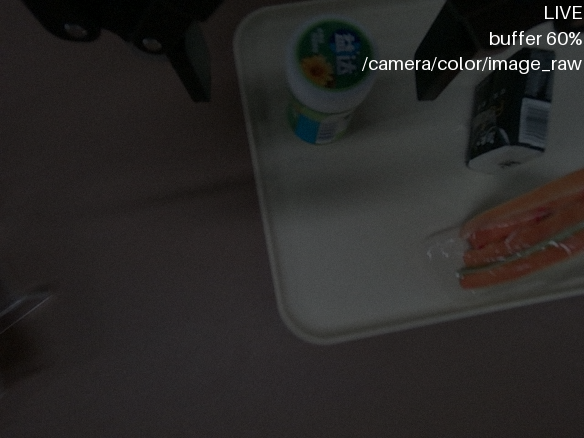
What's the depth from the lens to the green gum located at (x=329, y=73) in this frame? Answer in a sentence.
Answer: It's roughly 7.9 inches from the lens.
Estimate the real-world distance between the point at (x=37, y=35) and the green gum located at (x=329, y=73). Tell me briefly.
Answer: Roughly 10.1 inches.
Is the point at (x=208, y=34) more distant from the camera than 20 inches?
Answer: no
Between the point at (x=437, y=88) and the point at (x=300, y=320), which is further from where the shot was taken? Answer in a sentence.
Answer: That's the point at (x=300, y=320).
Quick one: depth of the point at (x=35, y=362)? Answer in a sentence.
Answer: It's about 9.9 inches away.
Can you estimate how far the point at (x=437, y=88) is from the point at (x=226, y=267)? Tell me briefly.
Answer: About 7.6 inches, straight-line.
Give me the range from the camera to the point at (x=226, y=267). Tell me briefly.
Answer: Estimated at 10.5 inches.
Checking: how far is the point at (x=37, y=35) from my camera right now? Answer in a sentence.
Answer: That's 11.3 inches.
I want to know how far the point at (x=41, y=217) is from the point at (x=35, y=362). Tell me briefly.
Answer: Estimated: 4.2 inches.
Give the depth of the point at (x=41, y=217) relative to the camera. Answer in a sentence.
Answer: Its depth is about 10.5 inches.
